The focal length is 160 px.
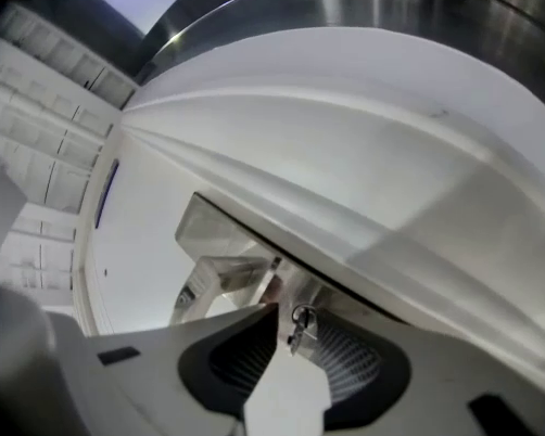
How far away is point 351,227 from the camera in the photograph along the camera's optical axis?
0.093m

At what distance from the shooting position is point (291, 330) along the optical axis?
0.386 feet

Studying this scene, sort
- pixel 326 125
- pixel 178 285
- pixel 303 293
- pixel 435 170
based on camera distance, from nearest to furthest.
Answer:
pixel 435 170
pixel 326 125
pixel 303 293
pixel 178 285

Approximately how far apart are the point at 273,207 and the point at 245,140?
66 mm

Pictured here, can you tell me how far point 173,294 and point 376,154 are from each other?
0.278m

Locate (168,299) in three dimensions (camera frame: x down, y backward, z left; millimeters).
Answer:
(117, -208, 155)

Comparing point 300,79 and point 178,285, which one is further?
point 178,285

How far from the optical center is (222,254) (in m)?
0.167

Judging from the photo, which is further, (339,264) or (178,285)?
(178,285)

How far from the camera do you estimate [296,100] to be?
10.9cm

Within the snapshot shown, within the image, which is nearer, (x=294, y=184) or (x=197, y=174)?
(x=294, y=184)

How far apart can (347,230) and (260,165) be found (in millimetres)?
84

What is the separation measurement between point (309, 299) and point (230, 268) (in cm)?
6.5

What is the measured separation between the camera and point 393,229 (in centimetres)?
7.9

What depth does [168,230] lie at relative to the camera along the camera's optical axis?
23.1 cm

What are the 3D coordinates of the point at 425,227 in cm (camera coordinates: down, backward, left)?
(0.5, -6.8, -8.5)

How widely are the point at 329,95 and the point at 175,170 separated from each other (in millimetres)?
254

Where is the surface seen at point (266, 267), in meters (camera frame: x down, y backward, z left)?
(0.042, -0.136, 0.006)

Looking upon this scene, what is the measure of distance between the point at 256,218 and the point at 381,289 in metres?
0.126

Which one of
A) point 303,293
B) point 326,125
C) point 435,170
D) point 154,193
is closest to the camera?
point 435,170

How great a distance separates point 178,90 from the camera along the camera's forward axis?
22.4 centimetres

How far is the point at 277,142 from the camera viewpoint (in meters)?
0.119

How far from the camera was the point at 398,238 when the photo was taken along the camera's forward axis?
7.7cm
